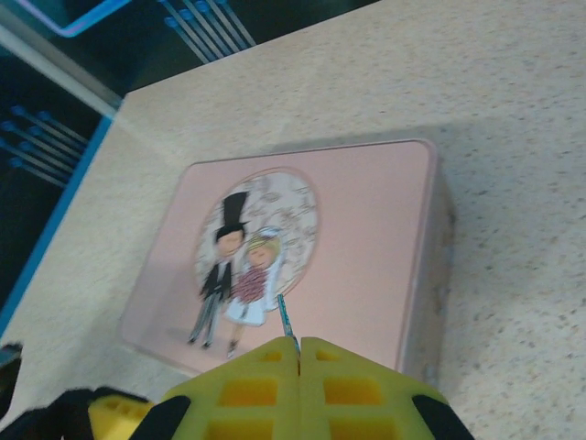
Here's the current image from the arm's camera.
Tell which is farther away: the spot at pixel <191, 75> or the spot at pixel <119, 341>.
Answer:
Of the spot at pixel <191, 75> and the spot at pixel <119, 341>, the more remote from the camera is the spot at pixel <191, 75>.
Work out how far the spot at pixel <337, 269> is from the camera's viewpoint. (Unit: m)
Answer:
Along the camera's viewing axis, the spot at pixel <337, 269> is 0.217 m out.
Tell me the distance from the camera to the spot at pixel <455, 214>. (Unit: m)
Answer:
The distance between the camera and the spot at pixel <455, 214> comes out to 0.278 m.
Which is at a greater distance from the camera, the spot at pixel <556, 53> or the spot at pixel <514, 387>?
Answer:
Between the spot at pixel <556, 53> and the spot at pixel <514, 387>, the greater distance from the camera belongs to the spot at pixel <556, 53>.
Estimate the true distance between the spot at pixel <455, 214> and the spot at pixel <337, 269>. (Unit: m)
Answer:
Straight-line distance, the spot at pixel <455, 214> to the spot at pixel <337, 269>: 0.121 m.
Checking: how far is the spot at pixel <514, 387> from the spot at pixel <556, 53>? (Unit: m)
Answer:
Taking depth into account, the spot at pixel <514, 387> and the spot at pixel <556, 53> are 0.267 m apart.
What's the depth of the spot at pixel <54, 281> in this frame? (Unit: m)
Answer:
In this image, the depth of the spot at pixel <54, 281> is roughly 0.584 m.
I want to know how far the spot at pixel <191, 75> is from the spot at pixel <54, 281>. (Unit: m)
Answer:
The 3D distance between the spot at pixel <191, 75> and the spot at pixel <54, 281> comes to 0.424 m.
